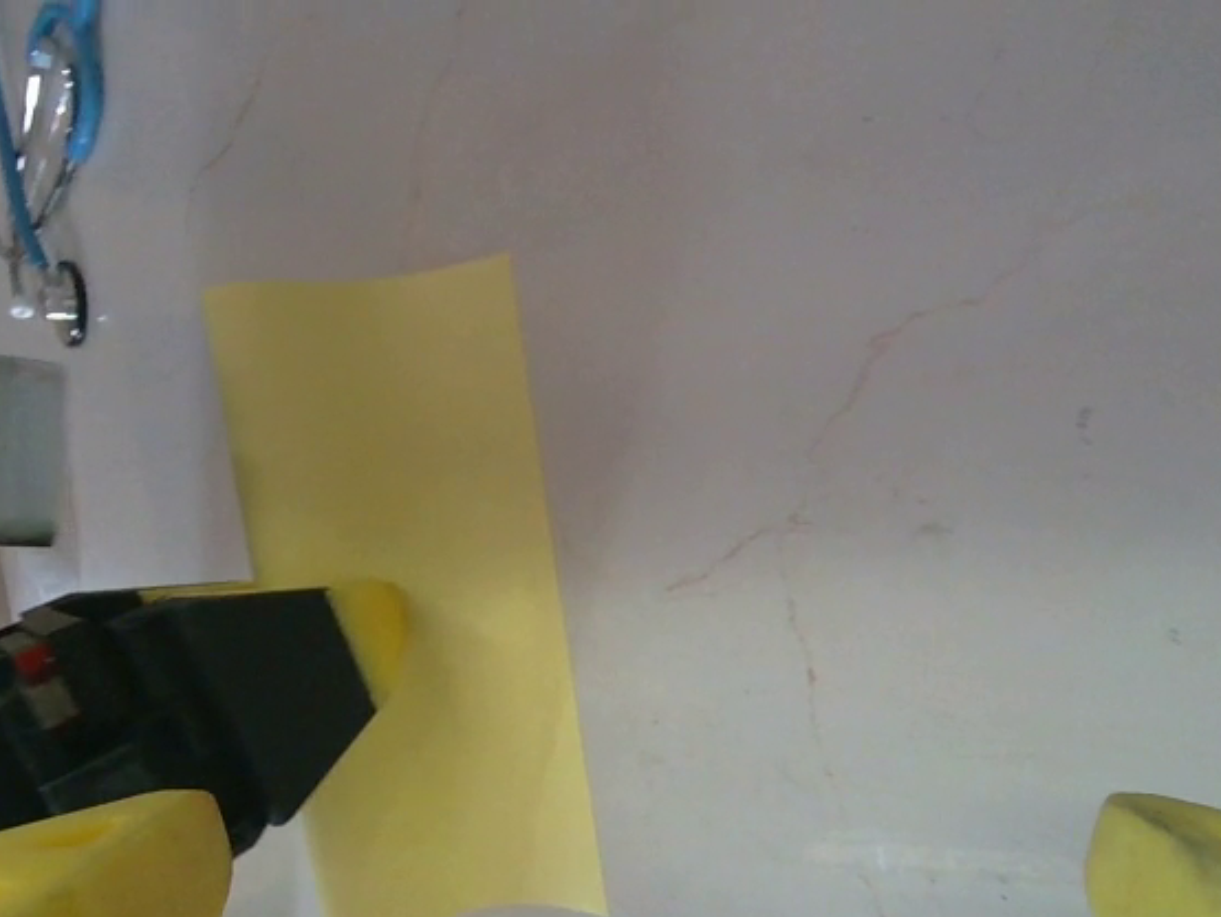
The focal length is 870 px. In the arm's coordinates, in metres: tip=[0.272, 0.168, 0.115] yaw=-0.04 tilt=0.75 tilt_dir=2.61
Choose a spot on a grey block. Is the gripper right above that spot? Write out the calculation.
Grey block: at (1, 441)
Going straight down, the gripper lands at: (985, 641)
Error right in the image ≈ -0.173 m
Error up in the image ≈ 0.039 m
Image right, in the arm's axes = (cos(yaw), sin(yaw)) = (cos(-0.04), sin(-0.04)) = (0.999, -0.040)
Image up, in the arm's axes = (-sin(yaw), cos(yaw)) = (0.040, 0.999)
Move = error right × image right + error up × image up = -0.173 × (0.999, -0.040) + 0.039 × (0.040, 0.999) = (-0.171, 0.046) m
Goal = tip + move = (0.272, 0.168) + (-0.171, 0.046) = (0.101, 0.214) m
Length of the move = √((-0.171)² + 0.046²) = 0.177 m
Lined up (within 0.02 m)? 0.177 ≥ 0.02, so no
